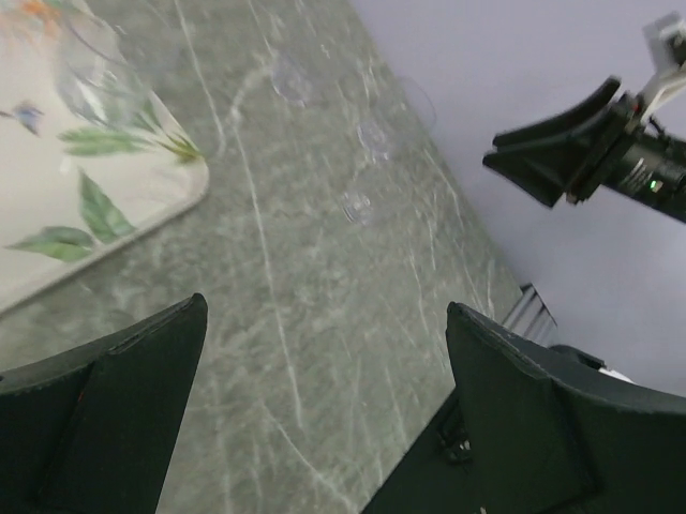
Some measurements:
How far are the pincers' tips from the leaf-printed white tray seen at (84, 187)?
30.2 cm

